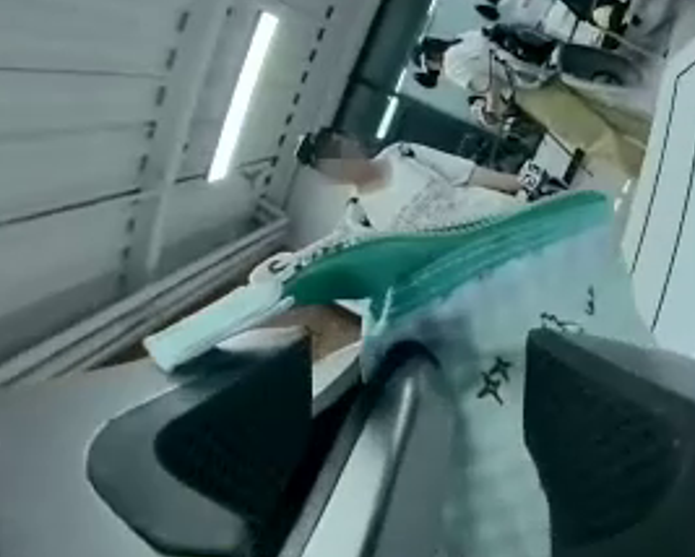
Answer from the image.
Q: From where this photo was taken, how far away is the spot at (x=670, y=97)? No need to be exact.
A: Approximately 38 centimeters.
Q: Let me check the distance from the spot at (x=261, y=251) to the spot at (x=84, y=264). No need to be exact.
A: Approximately 173 centimeters.
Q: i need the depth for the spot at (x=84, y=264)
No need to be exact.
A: Approximately 248 centimeters.
